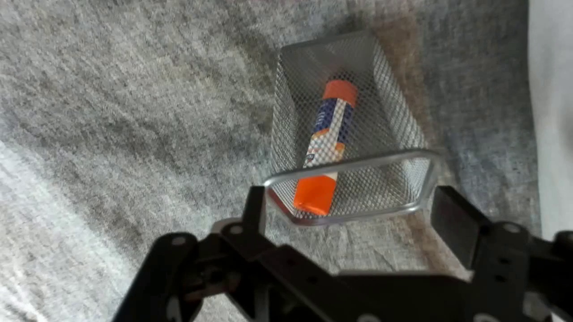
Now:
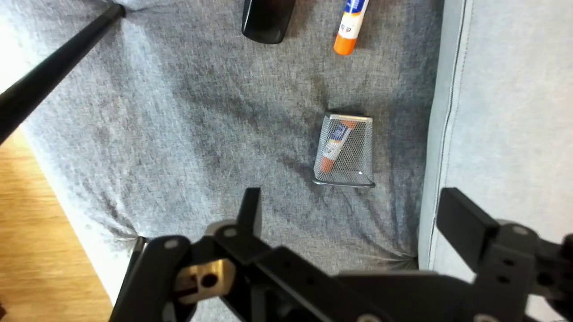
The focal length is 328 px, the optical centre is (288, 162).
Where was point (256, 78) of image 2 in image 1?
[135, 73]
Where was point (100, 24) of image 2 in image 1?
out of view
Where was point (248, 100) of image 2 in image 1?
[142, 119]
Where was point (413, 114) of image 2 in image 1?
[480, 61]
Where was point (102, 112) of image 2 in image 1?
out of view
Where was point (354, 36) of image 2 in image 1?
out of view
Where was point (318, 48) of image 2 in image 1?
out of view
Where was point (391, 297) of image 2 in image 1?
on the gripper
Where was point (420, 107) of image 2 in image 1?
[493, 40]
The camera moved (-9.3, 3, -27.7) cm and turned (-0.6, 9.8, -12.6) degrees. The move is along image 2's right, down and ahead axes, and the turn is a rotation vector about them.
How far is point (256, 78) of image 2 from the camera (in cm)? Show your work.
In image 1: (135, 73)
Lens distortion: small
With the camera's turn undone = (135, 73) rotated by (0.6, -9.8, 12.6) degrees = (87, 19)
Disparity in x = 87 - 256 = -169 px
Pixels from centre = 87 - 288 = -201 px
Depth = (focal length × move right - pixels from centre × move ahead) / disparity = (328 × (-9.3) - (-201) × (-27.7)) / (-169) = (-3050.4 - 5567.7) / (-169) = -8618.1 / (-169) = 51.0 cm
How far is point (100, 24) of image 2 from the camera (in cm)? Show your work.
In image 1: out of view, so can't triangulate
Estimated depth ≈ 43.0 cm
